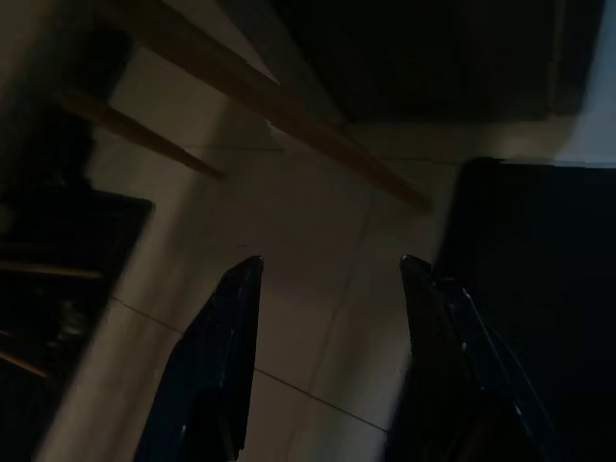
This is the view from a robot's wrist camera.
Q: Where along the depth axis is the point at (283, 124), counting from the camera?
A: 0.520 m
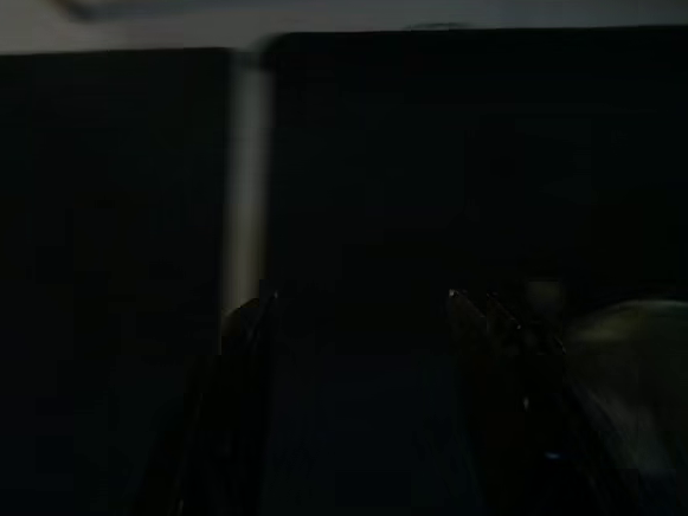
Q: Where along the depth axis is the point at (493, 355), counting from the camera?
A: 0.082 m
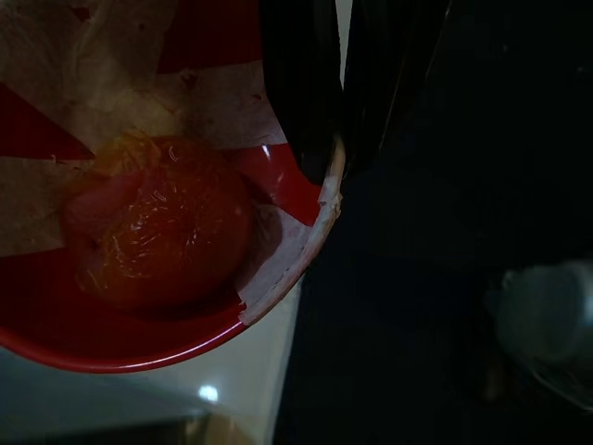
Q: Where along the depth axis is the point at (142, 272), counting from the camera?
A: 0.113 m
